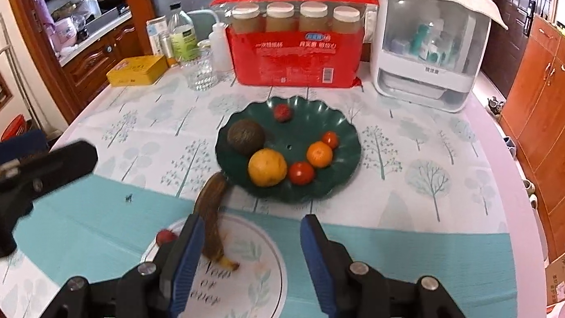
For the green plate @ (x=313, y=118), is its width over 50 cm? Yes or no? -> no
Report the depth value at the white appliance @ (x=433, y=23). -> Somewhere near 35.1 cm.
